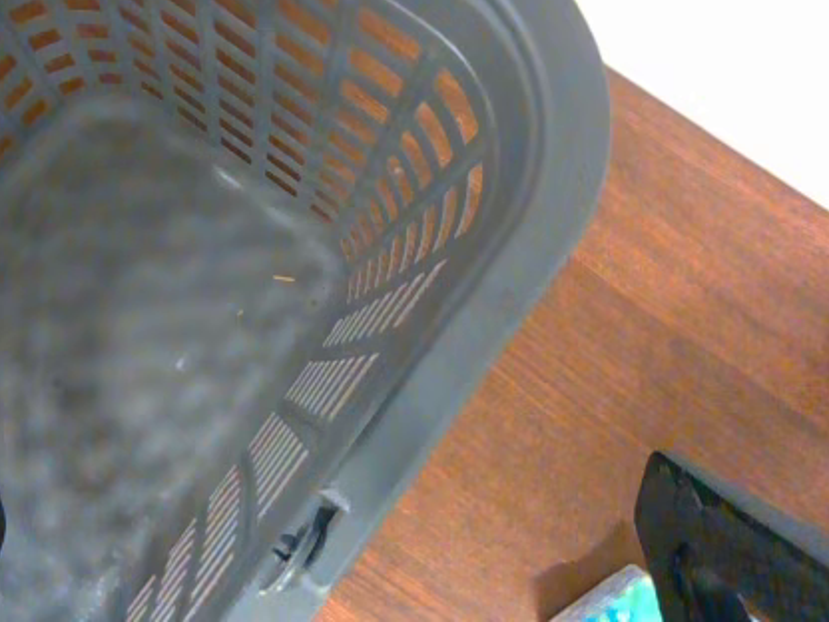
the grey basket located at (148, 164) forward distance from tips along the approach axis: 13 in.
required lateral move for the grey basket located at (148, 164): Left.
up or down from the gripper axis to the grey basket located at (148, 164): Down.
